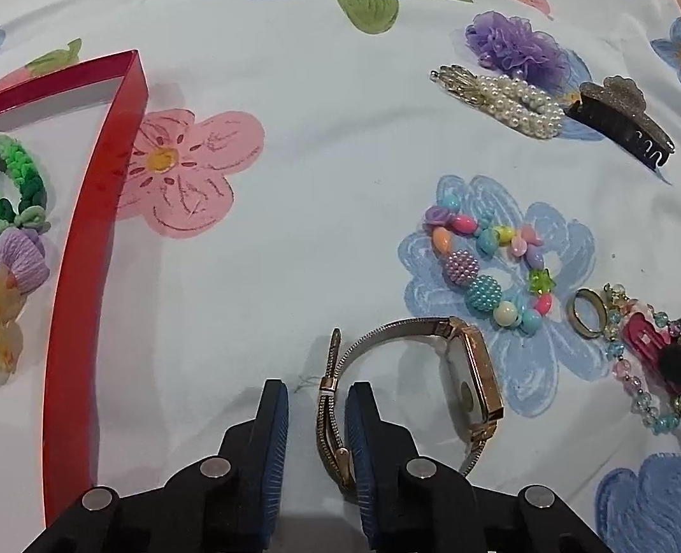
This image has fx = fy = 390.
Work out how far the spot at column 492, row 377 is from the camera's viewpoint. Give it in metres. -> Roughly 0.116 metres
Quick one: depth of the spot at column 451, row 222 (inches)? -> Roughly 6.4 inches
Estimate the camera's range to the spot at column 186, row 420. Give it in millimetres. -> Roughly 111 millimetres
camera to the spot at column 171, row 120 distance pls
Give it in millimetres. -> Roughly 170 millimetres
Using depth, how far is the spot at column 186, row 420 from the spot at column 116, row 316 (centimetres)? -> Roughly 4.6 centimetres
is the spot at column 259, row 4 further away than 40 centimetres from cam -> No
